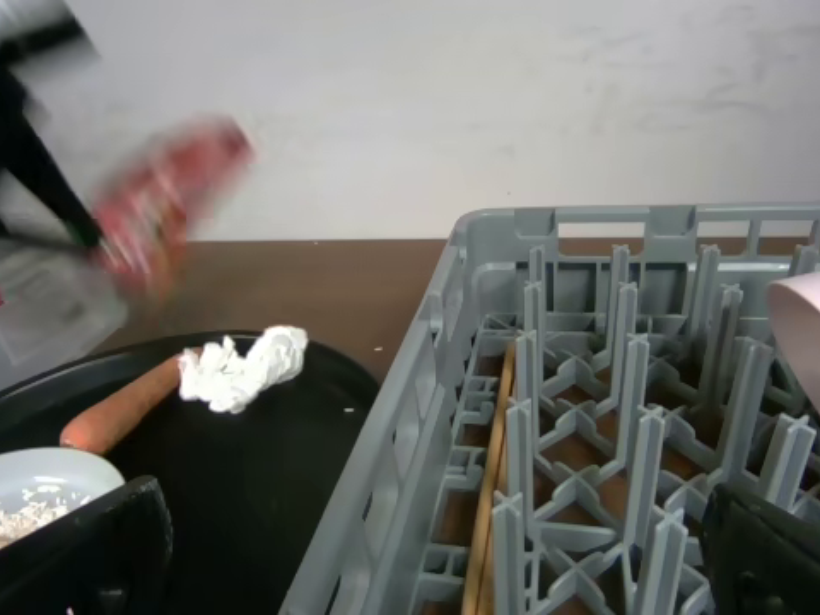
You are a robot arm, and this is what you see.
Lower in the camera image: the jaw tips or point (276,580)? Point (276,580).
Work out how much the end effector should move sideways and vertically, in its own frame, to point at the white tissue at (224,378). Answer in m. Left: 0.145 m / down: 0.138 m.
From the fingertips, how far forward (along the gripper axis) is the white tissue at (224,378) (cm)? Approx. 26.2 cm.
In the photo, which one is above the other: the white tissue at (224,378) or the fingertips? The white tissue at (224,378).
